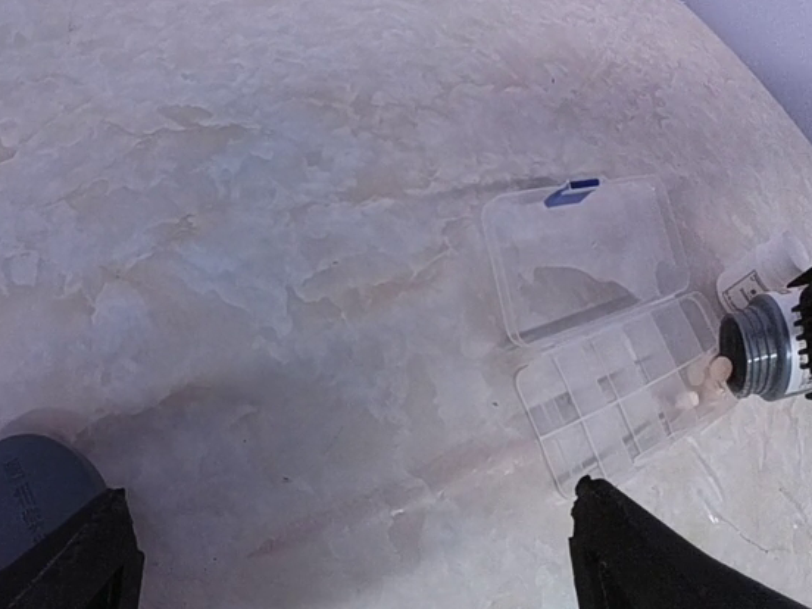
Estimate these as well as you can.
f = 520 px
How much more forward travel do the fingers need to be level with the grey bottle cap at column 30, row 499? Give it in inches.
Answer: 1.0 in more.
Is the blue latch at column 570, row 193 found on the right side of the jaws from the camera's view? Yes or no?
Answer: yes
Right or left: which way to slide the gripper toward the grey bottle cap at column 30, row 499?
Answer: Hmm, left.
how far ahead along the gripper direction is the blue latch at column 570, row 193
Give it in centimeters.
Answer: Still 16.5 cm.
